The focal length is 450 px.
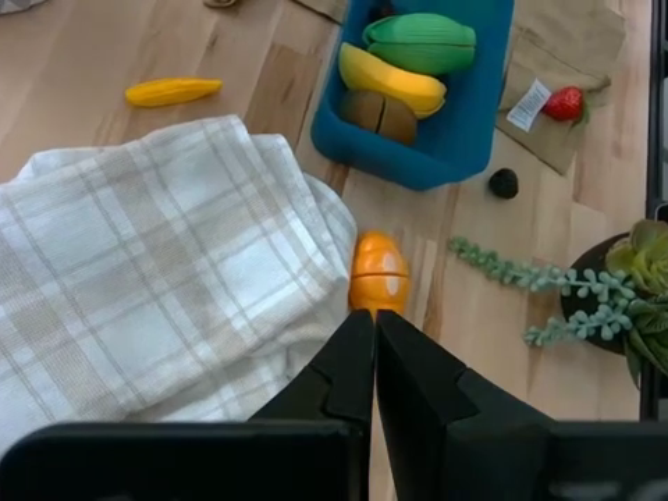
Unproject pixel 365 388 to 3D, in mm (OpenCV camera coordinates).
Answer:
(5, 21, 67)

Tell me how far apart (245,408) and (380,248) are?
13.8cm

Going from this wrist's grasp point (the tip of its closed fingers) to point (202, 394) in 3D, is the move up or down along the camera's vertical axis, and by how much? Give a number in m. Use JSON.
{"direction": "down", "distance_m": 0.068}

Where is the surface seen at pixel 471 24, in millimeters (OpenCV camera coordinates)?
(118, -194, 385)

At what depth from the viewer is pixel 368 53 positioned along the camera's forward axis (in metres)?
0.35

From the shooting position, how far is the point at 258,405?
10.96 inches

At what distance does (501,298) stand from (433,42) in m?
0.21

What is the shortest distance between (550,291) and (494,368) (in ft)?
0.30

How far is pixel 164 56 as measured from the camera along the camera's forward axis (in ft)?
1.08

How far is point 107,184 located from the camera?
0.27 meters

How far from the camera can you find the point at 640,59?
19.88 inches

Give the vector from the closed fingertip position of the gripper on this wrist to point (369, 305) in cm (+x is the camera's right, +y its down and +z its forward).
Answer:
(1.3, 1.8, 20.2)

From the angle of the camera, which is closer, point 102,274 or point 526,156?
point 102,274

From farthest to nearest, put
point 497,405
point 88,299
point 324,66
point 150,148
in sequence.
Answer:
point 324,66 → point 150,148 → point 88,299 → point 497,405

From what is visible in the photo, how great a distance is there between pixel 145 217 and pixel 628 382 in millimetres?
423

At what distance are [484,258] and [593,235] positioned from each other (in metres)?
0.14

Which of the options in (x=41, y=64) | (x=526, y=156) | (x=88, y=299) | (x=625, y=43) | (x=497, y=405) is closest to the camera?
(x=497, y=405)

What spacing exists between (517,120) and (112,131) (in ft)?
1.12

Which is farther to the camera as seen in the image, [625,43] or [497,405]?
[625,43]

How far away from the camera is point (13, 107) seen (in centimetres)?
28.7

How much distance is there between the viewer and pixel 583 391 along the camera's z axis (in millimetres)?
382

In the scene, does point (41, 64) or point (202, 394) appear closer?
point (202, 394)

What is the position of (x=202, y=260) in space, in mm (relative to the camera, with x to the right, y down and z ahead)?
(-83, 7, 285)

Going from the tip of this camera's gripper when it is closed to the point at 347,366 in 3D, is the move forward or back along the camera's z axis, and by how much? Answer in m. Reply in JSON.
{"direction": "back", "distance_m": 0.035}

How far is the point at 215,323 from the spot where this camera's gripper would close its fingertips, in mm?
192

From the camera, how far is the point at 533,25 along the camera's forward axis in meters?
0.45

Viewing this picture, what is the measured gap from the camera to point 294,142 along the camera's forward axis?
0.35 metres
